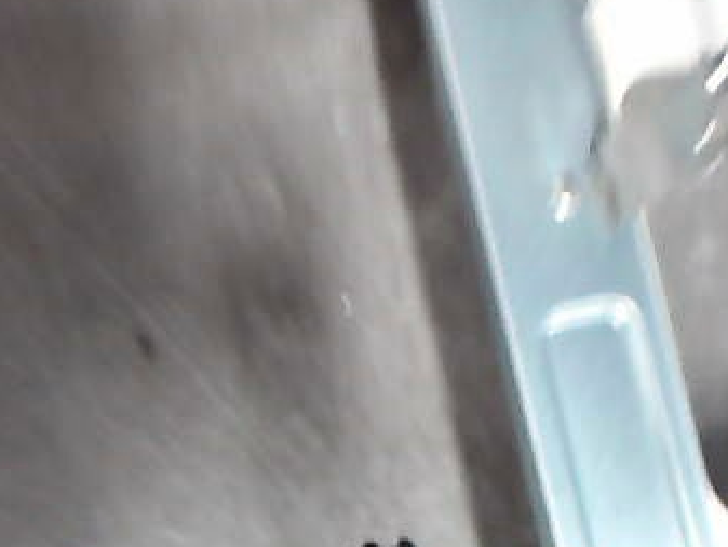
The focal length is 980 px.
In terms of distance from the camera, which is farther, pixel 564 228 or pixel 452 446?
pixel 452 446

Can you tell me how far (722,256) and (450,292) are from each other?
0.07 meters

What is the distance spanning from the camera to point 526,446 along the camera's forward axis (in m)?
0.16

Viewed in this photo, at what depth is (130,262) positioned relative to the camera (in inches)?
7.54

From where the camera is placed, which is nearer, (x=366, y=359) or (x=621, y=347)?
(x=621, y=347)

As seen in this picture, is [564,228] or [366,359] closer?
[564,228]

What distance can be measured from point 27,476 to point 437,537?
3.16 inches

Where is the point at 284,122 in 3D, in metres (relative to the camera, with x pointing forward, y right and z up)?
(0.206, -0.017, 0.031)

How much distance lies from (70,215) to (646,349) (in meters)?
0.11

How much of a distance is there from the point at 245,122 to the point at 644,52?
80 millimetres

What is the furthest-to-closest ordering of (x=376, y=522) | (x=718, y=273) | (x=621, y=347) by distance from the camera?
(x=718, y=273)
(x=376, y=522)
(x=621, y=347)

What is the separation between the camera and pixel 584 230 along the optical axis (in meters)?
0.17

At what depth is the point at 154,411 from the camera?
18.7 centimetres

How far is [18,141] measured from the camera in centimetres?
19.0

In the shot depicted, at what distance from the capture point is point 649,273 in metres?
0.17

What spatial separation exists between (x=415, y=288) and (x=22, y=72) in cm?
8.8

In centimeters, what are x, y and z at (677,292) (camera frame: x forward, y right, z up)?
(22.5, 7.2, -0.5)

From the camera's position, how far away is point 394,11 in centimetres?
21.8

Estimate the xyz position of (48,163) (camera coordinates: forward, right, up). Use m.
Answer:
(0.191, -0.060, 0.021)

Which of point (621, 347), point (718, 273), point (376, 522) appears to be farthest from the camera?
point (718, 273)

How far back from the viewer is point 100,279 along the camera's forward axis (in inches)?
7.45

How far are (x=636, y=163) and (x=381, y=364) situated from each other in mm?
65

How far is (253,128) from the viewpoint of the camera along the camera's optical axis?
8.03 inches
